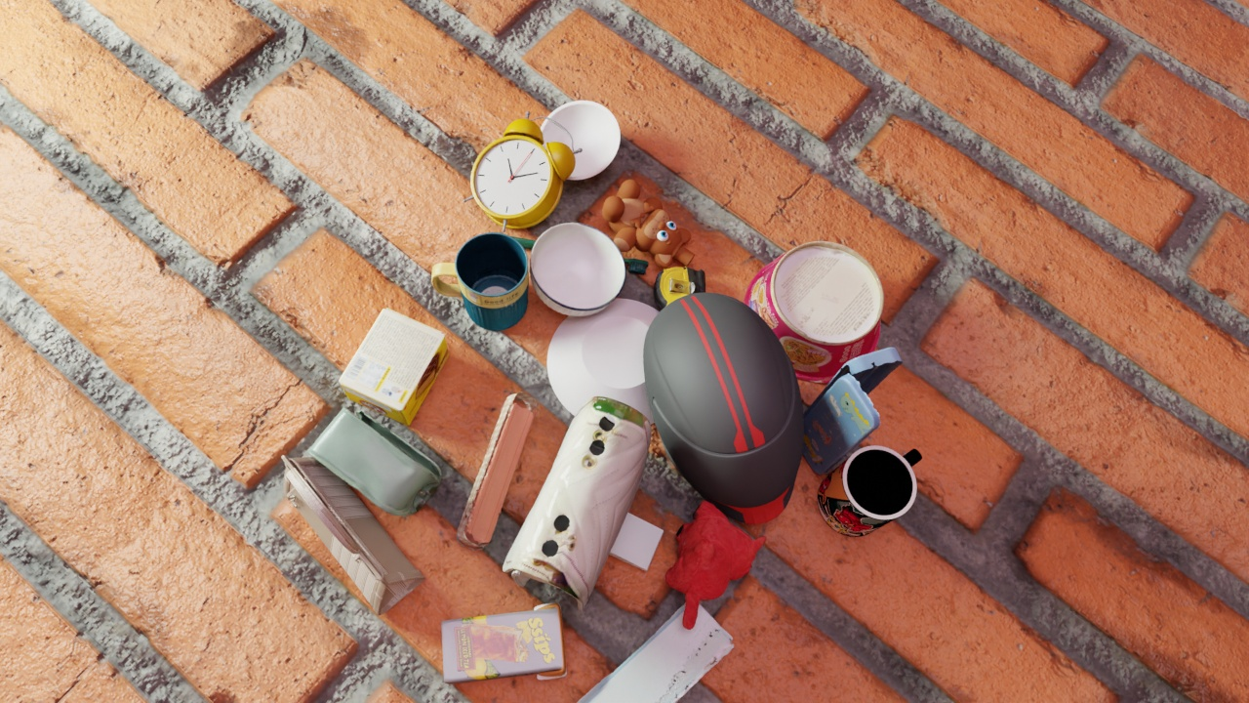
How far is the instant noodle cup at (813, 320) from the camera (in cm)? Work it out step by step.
Edges: (789, 249), (863, 354)
Physical span ≈ 15.8 cm
Apparent span = √((863 - 789)² + (354 - 249)²) = 128 px
Focal length ≈ 900 px
Depth = focal length × physical span / apparent span = 900 × 15.8 / 128 = 111.1 cm
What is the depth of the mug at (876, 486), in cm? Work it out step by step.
Edges: (817, 491), (916, 491)
Physical span ≈ 11.1 cm
Apparent span = 916 - 817 = 99 px
Depth = focal length × physical span / apparent span = 900 × 11.1 / 99 = 100.9 cm
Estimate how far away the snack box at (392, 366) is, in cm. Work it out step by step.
Edges: (413, 319), (368, 406)
Physical span ≈ 11.4 cm
Apparent span = √((413 - 368)² + (406 - 319)²) = 98 px
Depth = focal length × physical span / apparent span = 900 × 11.4 / 98 = 104.7 cm
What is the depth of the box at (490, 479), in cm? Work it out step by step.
Edges: (523, 397), (469, 546)
Physical span ≈ 18.1 cm
Apparent span = √((523 - 469)² + (546 - 397)²) = 158 px
Depth = focal length × physical span / apparent span = 900 × 18.1 / 158 = 103.1 cm
